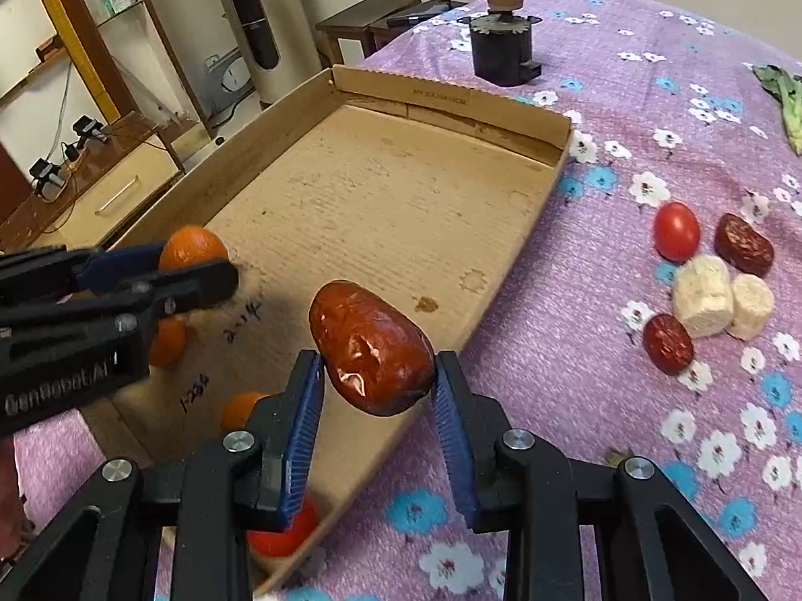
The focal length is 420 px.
Query: Is a finger opening of 4 cm too small for the large red date? True or false?
Result: false
Query: The large red date is fixed in place; which horizontal direction should the purple flowered cloth near (701,466) be shifted to reach it?
Result: left
Query: In the frame, which way do you look from the purple flowered cloth near (701,466) to find the large red date: down or up?
Result: up
